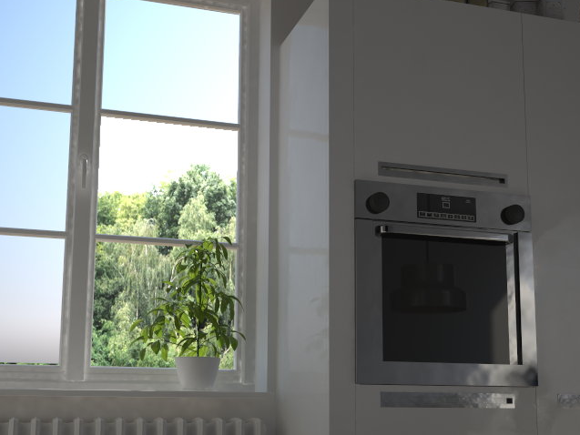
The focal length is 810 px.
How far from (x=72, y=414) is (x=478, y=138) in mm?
1574

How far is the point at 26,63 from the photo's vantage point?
2925 mm

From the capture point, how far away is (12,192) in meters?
2.81

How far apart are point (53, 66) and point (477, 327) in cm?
175

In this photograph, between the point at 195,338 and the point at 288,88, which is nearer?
the point at 195,338

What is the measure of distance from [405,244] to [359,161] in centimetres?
29

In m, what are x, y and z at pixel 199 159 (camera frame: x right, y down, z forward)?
(-1.40, -0.89, 12.59)

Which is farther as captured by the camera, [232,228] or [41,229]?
[232,228]

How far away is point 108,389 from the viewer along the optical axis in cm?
273

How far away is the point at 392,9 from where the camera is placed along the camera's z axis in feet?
8.61

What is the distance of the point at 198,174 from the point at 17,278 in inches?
387

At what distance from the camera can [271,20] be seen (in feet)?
10.0

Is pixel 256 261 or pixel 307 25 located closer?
pixel 307 25

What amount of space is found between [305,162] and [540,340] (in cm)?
94

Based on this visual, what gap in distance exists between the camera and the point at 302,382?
8.23 ft

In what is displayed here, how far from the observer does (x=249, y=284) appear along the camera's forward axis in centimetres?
298

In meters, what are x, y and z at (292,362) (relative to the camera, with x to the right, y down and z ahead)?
(0.01, 0.48, 2.62)

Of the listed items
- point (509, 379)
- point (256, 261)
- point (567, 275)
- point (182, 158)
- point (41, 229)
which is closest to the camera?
point (509, 379)

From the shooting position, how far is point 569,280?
262cm

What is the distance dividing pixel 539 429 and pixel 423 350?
458 mm

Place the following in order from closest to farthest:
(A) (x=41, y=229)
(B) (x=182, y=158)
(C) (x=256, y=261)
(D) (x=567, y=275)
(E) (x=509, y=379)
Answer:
(E) (x=509, y=379) < (D) (x=567, y=275) < (A) (x=41, y=229) < (C) (x=256, y=261) < (B) (x=182, y=158)

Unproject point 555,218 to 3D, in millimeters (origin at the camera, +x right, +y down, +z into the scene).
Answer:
(865, 6, 2658)

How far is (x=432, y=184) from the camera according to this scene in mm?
2537
